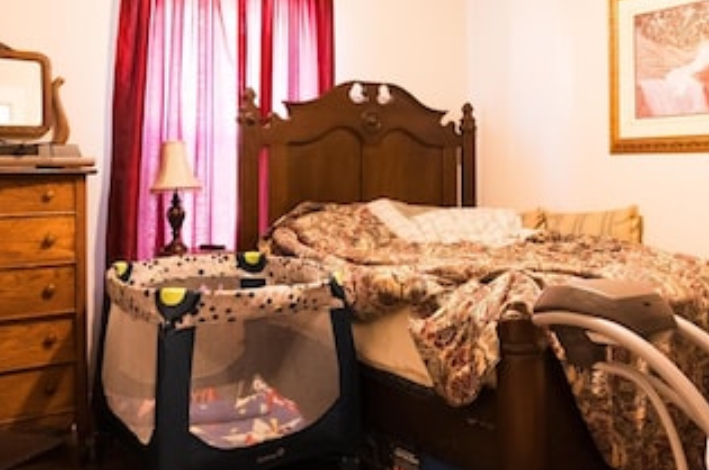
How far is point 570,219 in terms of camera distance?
144 inches

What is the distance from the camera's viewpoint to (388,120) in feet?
13.1

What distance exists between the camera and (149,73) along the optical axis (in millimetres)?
3454

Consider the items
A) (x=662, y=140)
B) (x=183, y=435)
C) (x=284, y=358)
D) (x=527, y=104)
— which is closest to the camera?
(x=183, y=435)

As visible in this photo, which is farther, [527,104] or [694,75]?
[527,104]

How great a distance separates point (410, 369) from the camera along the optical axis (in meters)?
2.38

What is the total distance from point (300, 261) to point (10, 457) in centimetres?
113

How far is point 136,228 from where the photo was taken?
3.39 meters

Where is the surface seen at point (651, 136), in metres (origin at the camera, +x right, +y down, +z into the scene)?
(1.50, -0.50, 3.41)

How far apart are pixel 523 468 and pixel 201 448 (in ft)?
3.23

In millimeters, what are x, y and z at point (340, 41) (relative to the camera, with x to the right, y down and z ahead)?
(-66, -1118, 4036)

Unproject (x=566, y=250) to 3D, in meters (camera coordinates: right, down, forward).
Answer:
(0.93, 0.07, 3.01)

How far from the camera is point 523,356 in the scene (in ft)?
6.30

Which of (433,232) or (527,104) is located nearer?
(433,232)

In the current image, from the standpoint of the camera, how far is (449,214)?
3.60 m

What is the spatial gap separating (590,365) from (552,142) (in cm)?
305

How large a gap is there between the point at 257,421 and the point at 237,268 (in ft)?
2.33

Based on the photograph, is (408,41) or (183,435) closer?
(183,435)

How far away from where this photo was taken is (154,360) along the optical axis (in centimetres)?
235

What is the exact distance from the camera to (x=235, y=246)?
12.0ft

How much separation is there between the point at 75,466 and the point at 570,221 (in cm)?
253

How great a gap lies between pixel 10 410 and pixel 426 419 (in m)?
1.60

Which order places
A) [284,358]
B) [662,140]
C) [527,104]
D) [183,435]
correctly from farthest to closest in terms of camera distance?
1. [527,104]
2. [662,140]
3. [284,358]
4. [183,435]
